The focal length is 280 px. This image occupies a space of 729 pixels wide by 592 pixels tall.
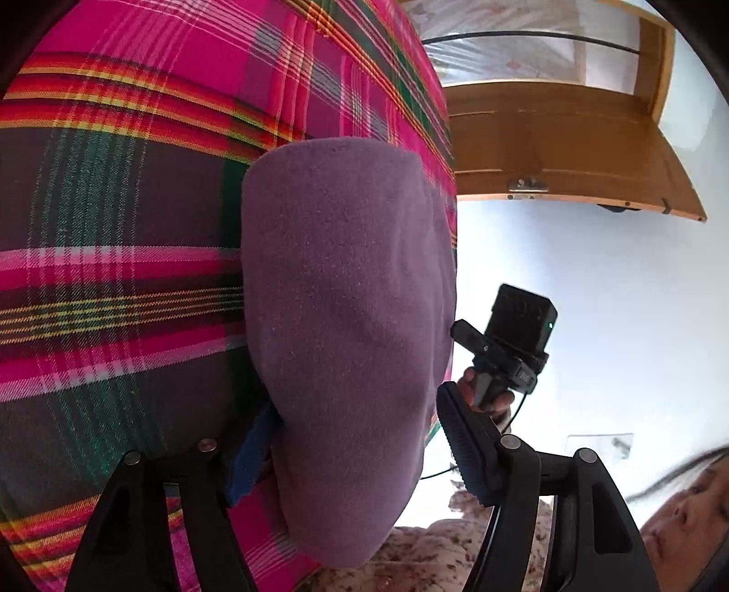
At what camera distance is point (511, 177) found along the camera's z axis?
0.993m

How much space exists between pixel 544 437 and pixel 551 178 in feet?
3.938

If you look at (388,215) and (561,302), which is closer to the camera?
(388,215)

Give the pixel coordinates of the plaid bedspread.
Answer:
(114,219)

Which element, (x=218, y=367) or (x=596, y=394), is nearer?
(x=218, y=367)

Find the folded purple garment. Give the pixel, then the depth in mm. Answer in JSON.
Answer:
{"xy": [346, 319], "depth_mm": 89}

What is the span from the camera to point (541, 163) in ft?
3.088

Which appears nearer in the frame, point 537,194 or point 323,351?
point 323,351

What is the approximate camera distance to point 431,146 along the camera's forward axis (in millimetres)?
332

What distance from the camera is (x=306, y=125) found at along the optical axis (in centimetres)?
12.2

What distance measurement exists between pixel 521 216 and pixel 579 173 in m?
0.420

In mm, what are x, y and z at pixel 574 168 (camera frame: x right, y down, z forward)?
(934, -638, 859)

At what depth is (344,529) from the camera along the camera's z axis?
0.098 meters

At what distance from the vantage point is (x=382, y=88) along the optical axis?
19.5cm

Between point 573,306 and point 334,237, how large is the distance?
1.410 meters

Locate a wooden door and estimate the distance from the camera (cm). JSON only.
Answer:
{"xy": [561, 150], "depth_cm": 90.9}

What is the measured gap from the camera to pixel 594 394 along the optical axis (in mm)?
968

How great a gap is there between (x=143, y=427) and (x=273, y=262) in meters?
0.070

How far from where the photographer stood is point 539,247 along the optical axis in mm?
1174

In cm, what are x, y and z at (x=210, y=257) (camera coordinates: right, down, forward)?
(-5.4, -1.9, 8.7)
